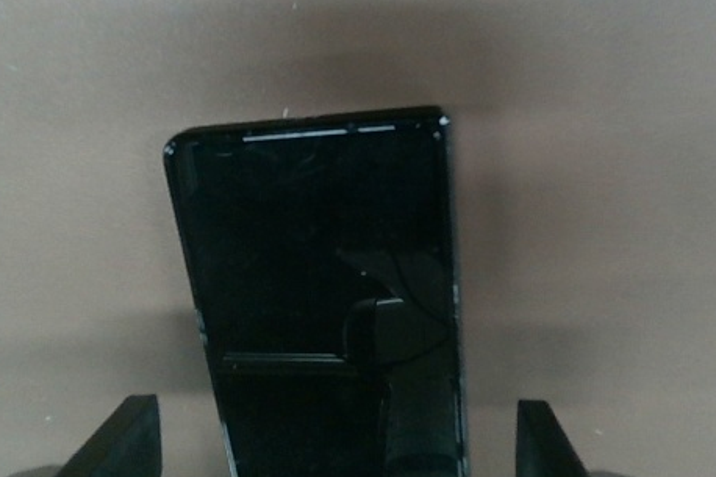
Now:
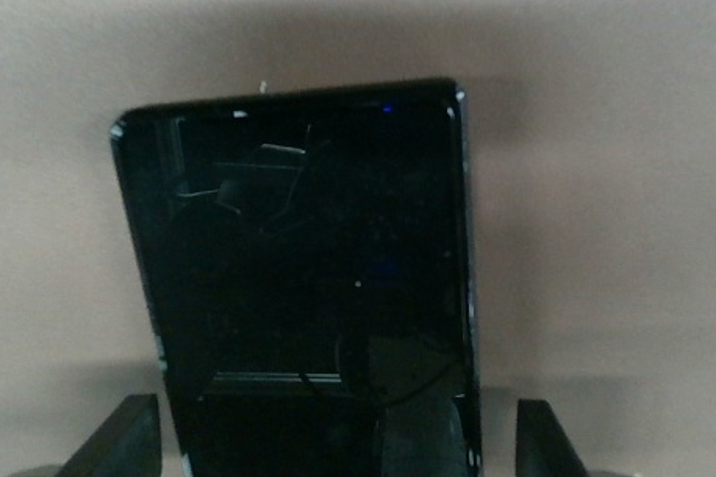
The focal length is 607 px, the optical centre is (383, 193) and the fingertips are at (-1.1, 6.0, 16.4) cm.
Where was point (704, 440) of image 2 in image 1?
[662, 384]
